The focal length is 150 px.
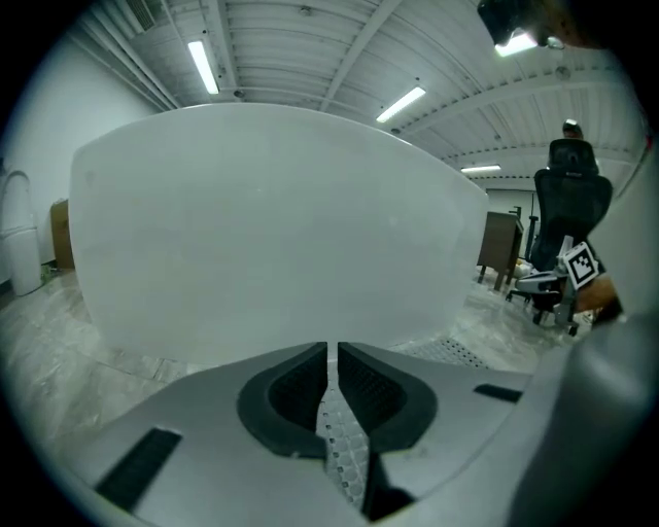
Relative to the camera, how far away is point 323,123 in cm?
23.0

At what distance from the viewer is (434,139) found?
281.1cm

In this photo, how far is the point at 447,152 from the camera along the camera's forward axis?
315.5 centimetres

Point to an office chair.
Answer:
(567, 205)
